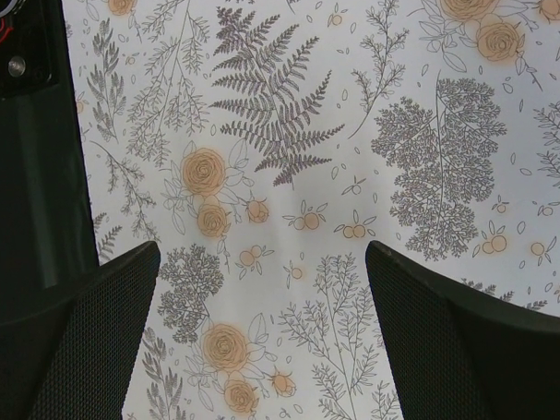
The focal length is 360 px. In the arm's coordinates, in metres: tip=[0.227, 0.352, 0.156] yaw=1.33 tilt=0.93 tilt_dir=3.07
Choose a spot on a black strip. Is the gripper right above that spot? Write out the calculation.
Black strip: at (26, 162)
Going straight down, the gripper lands at: (303, 233)
Gap right in the picture ≈ -0.267 m
Gap up in the picture ≈ 0.064 m
Picture right, in the arm's axes = (cos(yaw), sin(yaw)) = (cos(1.33), sin(1.33)) = (0.238, 0.971)
Picture up, in the arm's axes = (-sin(yaw), cos(yaw)) = (-0.971, 0.238)
Move = gap right · picture right + gap up · picture up = -0.267 · (0.238, 0.971) + 0.064 · (-0.971, 0.238) = (-0.126, -0.244) m
Target = tip + move = (0.227, 0.352) + (-0.126, -0.244) = (0.101, 0.108) m
Length of the move = √((-0.126)² + (-0.244)²) = 0.275 m
Lined up (within 0.02 m)? 0.275 ≥ 0.02, so no
